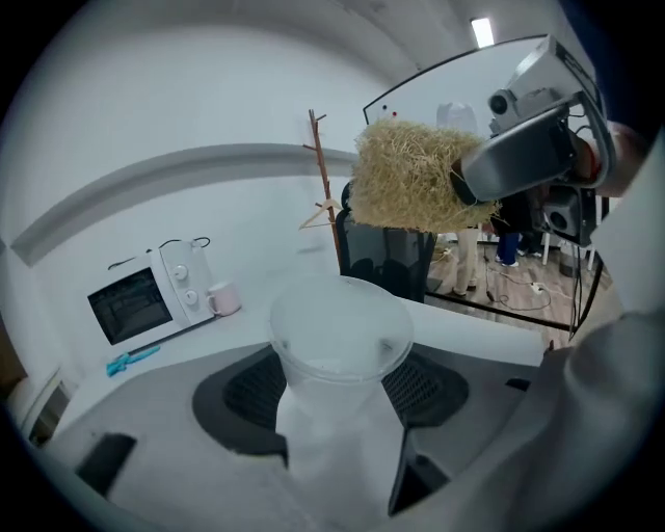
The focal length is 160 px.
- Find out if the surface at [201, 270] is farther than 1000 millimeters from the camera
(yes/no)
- No
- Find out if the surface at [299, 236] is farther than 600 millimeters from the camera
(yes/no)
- Yes
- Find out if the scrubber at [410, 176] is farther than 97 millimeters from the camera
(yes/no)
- No
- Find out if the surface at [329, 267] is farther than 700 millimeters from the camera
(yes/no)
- Yes
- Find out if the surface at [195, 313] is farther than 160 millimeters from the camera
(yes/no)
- Yes
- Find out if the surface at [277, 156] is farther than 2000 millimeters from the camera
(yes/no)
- No
